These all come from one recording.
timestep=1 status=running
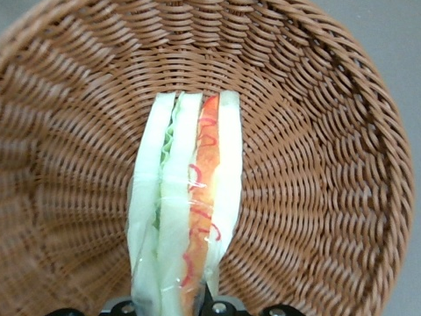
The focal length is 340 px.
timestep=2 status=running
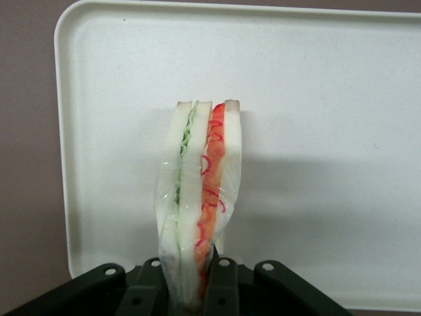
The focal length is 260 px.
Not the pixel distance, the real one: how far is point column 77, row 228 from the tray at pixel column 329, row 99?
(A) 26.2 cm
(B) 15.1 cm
A
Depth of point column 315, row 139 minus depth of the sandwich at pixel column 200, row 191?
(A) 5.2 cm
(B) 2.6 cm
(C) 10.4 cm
C
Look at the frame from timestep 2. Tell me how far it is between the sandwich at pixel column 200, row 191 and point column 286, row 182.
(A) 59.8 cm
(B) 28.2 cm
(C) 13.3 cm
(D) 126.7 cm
C
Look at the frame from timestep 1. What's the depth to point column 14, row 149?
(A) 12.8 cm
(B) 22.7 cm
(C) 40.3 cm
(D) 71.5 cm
B
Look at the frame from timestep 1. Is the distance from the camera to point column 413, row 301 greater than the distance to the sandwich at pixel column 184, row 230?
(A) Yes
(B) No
A
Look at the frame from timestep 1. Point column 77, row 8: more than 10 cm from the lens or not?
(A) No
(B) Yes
B
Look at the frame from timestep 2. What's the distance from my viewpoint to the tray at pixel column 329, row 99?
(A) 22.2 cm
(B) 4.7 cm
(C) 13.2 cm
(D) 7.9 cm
A
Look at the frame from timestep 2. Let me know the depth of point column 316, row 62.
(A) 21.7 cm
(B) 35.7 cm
A
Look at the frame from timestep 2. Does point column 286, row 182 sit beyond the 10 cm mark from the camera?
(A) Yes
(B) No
A
